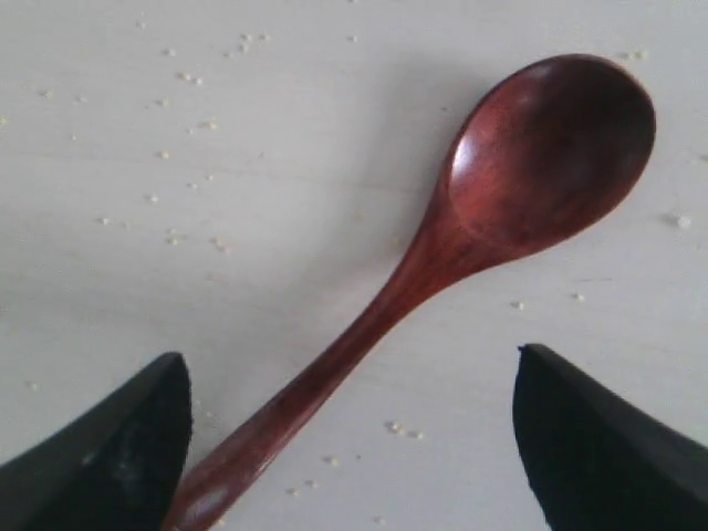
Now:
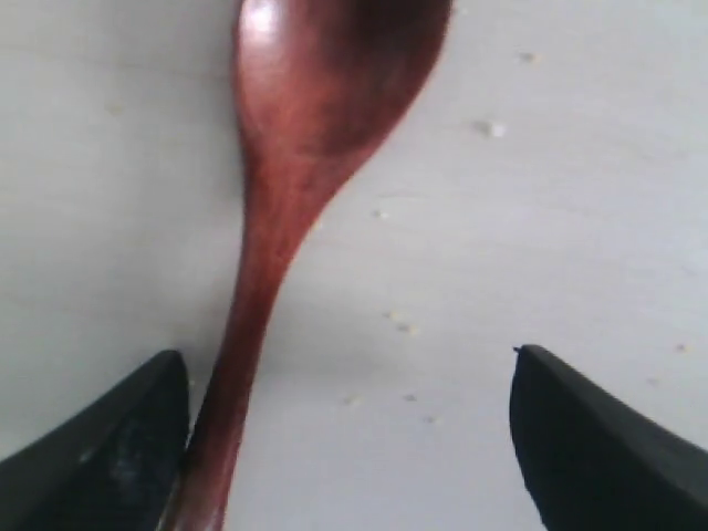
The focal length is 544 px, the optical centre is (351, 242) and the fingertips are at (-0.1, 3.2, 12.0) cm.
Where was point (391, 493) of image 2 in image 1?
out of view
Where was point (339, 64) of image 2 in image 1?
[531, 178]
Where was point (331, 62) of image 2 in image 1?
[525, 174]
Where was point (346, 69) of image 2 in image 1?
[536, 184]
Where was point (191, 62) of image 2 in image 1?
[411, 182]
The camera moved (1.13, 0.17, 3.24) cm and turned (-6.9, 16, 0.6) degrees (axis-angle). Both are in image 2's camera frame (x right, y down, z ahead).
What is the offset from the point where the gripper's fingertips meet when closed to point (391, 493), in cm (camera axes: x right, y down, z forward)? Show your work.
Match in image 1: out of view, so can't triangulate
Estimated depth ≈ 13.8 cm
Right of the camera = (x − centre x) × depth / focal length = (391 − 351) × 13.8 / 544 = 1.0 cm
Down from the camera = (y − centre y) × depth / focal length = (493 − 242) × 13.8 / 544 = 6.4 cm
Offset = (right, down, depth) − fingertips = (1.0, 6.4, 13.8) − (-0.1, 3.2, 12.0) = (1.1, 3.2, 1.8) cm
Is that point where the fingertips would close? no
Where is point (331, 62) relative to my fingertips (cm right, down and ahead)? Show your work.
Match in image 1: (525, 174)
Lens distortion: small
With the camera's turn undone = (525, 174) rotated by (6.9, -16, -0.6) degrees = (368, 110)
Shift in y = 110 − 62 = 48 px
Pixels from centre = 110 − 242 = -132 px
Depth = (focal length × move down − pixels from centre × move ahead) / shift = (544 × 0.17 − (-132) × 3.24) / 48 = (92.48 − (-427.68)) / 48 = 520.16 / 48 = 10.8 cm
Right of the camera = (x − centre x) × depth / focal length = (331 − 351) × 10.8 / 544 = -0.4 cm
Down from the camera = (y − centre y) × depth / focal length = (62 − 242) × 10.8 / 544 = -3.6 cm
Offset = (right, down, depth) − fingertips = (-0.4, -3.6, 10.8) − (-0.1, 3.2, 12.0) = (-0.3, -6.8, -1.2) cm
Is that point where the fingertips would close? no
